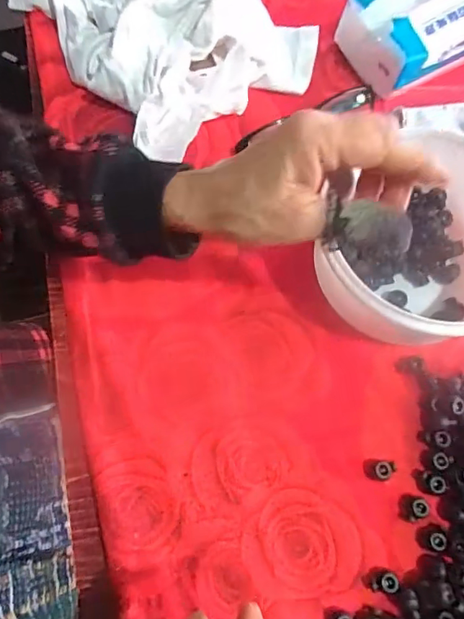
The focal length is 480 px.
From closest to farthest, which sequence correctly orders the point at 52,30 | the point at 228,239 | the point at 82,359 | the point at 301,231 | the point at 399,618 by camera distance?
the point at 301,231
the point at 399,618
the point at 82,359
the point at 228,239
the point at 52,30

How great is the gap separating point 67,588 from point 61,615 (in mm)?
16

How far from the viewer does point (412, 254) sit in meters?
0.415

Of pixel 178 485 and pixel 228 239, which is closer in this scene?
pixel 178 485

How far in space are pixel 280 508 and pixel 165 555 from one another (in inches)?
3.47

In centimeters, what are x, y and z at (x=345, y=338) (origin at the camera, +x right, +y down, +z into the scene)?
(9.1, 2.5, 40.0)

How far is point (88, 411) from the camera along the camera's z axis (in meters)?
0.361

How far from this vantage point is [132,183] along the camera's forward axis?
284mm

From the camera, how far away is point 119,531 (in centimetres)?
32.7

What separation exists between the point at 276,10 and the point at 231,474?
0.480 m

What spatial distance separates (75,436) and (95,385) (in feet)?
0.135

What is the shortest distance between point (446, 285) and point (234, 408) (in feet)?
0.684

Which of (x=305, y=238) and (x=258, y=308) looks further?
(x=258, y=308)

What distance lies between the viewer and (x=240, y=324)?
398mm

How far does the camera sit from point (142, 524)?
1.082 feet

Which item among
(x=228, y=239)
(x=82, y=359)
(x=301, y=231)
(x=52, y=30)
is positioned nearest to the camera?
(x=301, y=231)

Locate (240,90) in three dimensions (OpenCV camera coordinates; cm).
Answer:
(0.6, -19.3, 44.6)

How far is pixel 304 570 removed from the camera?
334 millimetres

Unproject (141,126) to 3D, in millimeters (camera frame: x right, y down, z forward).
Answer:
(-81, -158, 432)

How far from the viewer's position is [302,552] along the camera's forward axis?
0.338 meters

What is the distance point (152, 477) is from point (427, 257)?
0.286 m

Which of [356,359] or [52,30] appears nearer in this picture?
[356,359]

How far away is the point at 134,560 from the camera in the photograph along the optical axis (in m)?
0.321
